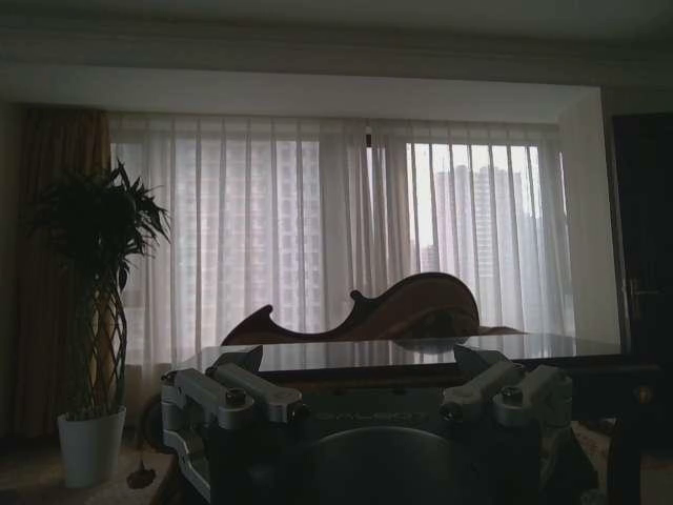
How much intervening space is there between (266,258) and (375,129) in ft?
4.480

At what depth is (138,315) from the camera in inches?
118.97

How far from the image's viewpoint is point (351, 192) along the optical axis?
10.782ft

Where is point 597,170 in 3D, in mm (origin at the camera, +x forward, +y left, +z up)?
(2656, -1689, 565)

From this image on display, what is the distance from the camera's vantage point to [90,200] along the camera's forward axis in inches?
84.15

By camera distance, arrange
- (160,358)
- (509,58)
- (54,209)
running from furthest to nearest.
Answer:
1. (160,358)
2. (509,58)
3. (54,209)

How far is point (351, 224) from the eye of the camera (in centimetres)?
326.7

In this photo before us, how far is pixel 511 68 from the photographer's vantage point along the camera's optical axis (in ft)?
8.350

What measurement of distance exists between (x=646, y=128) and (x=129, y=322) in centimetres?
361.4

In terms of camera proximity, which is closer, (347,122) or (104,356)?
(104,356)

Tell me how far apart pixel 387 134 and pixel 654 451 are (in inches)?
107.99

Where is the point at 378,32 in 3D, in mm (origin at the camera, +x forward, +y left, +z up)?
(2427, -242, 1334)

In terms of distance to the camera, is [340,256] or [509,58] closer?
[509,58]

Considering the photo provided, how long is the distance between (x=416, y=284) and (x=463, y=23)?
61.46 inches

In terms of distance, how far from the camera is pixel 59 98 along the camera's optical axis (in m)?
2.672

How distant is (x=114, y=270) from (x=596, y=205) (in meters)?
3.004

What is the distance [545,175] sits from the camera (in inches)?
138.73

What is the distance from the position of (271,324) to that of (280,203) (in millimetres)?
1054

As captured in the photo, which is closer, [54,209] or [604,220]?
[54,209]

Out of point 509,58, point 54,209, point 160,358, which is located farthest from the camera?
point 160,358

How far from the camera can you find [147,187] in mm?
3060

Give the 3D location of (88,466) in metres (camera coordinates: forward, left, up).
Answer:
(2.138, 1.291, -1.085)

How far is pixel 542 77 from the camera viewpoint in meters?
2.570
